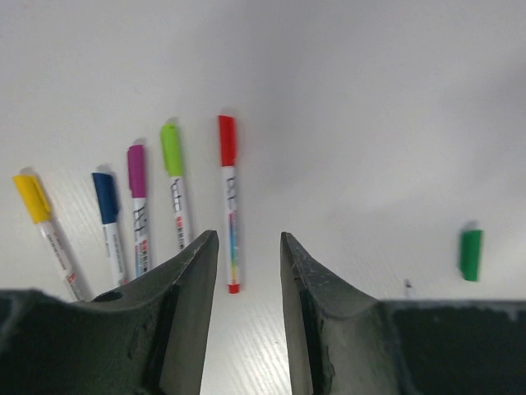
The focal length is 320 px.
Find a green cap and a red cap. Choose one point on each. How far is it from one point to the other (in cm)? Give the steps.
Green cap: at (168, 131), depth ~ 25.2 cm
Red cap: at (227, 123), depth ~ 25.2 cm
Offset across the image ~ 4.6 cm
Depth offset = 25.2 - 25.2 = 0.0 cm
Distance = sqrt(offset across the image**2 + depth offset**2) = sqrt(4.6**2 + 0.0**2) = 4.6 cm
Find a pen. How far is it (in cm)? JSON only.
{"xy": [28, 185], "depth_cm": 25.3}
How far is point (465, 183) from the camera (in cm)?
26.2
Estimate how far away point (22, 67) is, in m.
0.26
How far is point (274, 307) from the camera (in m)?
0.26
